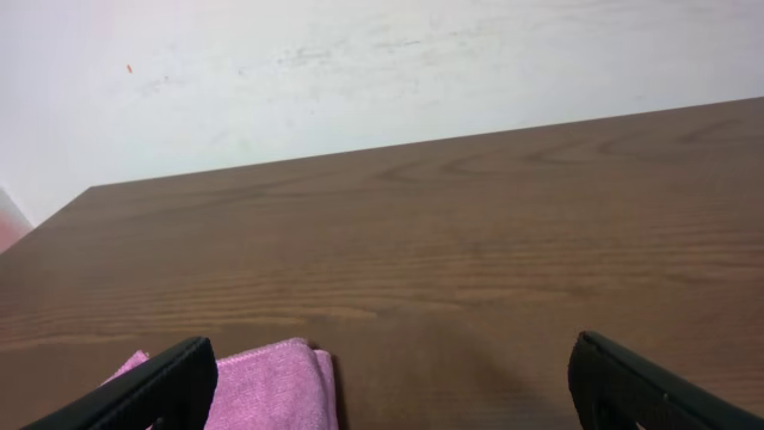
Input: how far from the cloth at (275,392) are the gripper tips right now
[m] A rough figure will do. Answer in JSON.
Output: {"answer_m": 0.18}
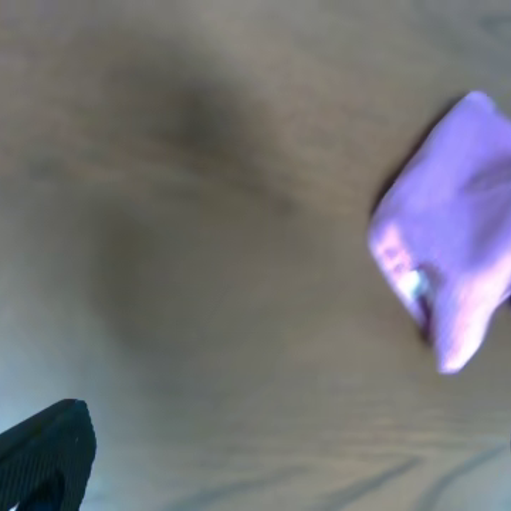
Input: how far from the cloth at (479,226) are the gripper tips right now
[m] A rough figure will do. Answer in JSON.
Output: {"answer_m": 0.29}
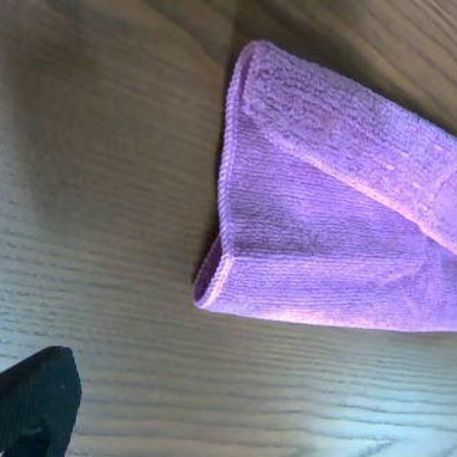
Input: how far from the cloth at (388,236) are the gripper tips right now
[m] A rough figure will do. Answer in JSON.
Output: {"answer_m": 0.18}
